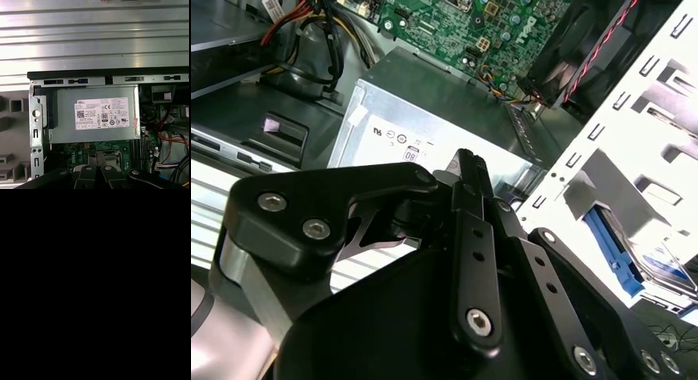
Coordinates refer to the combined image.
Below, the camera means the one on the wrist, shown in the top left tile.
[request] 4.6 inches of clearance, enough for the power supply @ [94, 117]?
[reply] Yes
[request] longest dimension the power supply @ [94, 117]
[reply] 4.6 inches
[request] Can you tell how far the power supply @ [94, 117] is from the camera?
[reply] 8.8 inches
